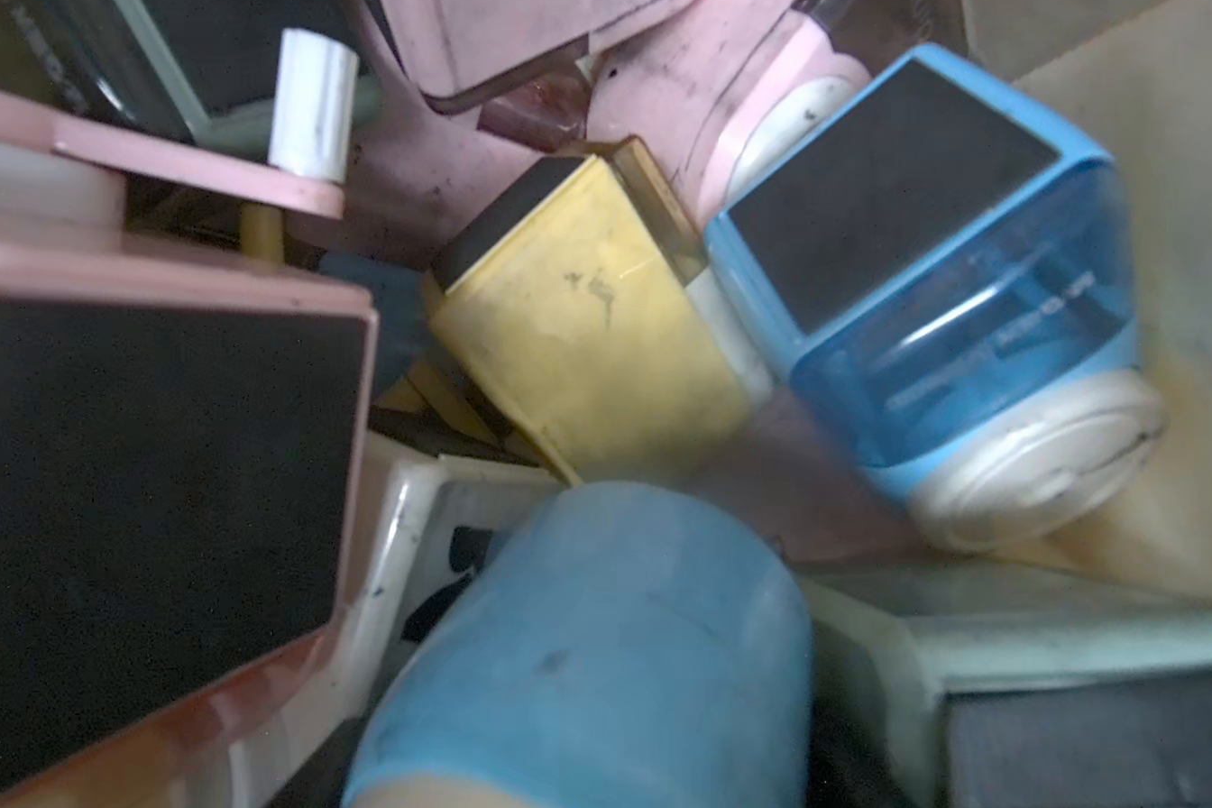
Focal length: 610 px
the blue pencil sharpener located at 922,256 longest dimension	0.083 m
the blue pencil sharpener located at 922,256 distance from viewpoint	0.097 m
